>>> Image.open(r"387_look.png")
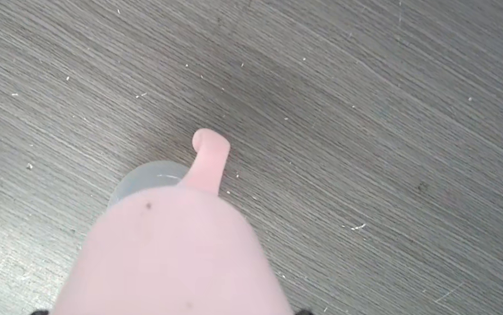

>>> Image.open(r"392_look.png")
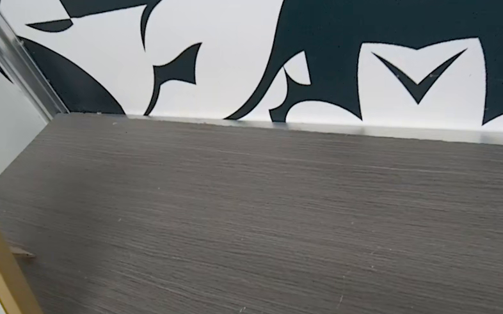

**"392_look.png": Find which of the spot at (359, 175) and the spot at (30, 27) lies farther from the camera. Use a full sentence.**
Of the spot at (359, 175) and the spot at (30, 27), the more distant from the viewpoint is the spot at (30, 27).

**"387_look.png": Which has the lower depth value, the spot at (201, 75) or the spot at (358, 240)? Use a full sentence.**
Weighing the spot at (201, 75) against the spot at (358, 240) for camera distance, the nearer is the spot at (201, 75).

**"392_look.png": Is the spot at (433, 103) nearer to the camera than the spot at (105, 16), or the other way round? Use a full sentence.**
Of the spot at (105, 16) and the spot at (433, 103), nearest the camera position is the spot at (433, 103).

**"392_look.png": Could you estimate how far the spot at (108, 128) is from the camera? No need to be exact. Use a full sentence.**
The spot at (108, 128) has a depth from the camera of 652 mm.

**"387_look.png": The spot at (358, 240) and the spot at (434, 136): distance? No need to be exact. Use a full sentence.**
The distance of the spot at (358, 240) from the spot at (434, 136) is about 100 mm.

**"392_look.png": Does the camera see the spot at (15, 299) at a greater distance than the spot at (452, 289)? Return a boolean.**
True

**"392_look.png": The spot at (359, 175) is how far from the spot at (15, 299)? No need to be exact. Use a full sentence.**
The vector from the spot at (15, 299) to the spot at (359, 175) has a length of 319 mm.

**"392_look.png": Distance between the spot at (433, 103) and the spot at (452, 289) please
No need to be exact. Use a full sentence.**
The direct distance between the spot at (433, 103) and the spot at (452, 289) works out to 193 mm.

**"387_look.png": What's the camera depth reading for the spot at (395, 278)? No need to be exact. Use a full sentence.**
Seen from the camera, the spot at (395, 278) lies at a depth of 349 mm.

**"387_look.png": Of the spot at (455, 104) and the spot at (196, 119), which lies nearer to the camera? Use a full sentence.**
Depth-wise, of the spot at (455, 104) and the spot at (196, 119), the nearer is the spot at (196, 119).

